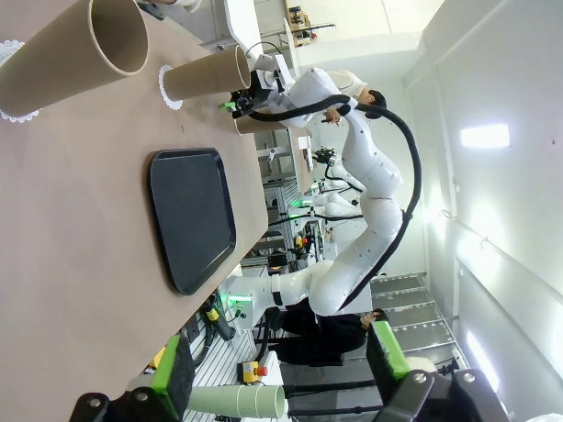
<question>Give a pixel on any cups, and its distance along the optical axis in m.</question>
<answer>x=72, y=54, 0.2m</answer>
